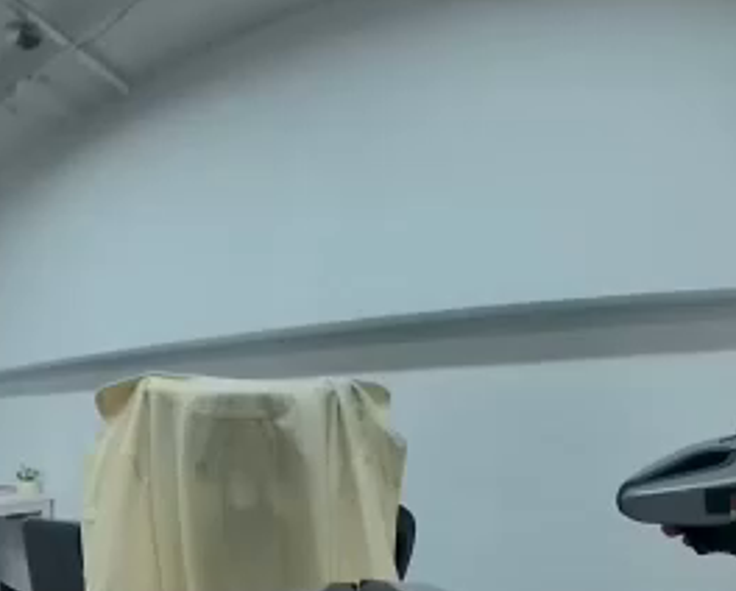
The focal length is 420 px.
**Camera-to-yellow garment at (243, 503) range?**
46 cm.

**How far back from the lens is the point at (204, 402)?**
46 cm.

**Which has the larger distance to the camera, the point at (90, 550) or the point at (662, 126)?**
The point at (662, 126).

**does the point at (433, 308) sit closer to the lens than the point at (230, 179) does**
Yes.

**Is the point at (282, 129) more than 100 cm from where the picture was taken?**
Yes.

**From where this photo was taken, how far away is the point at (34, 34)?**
159 cm.

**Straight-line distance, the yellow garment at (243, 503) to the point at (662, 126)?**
158 cm.

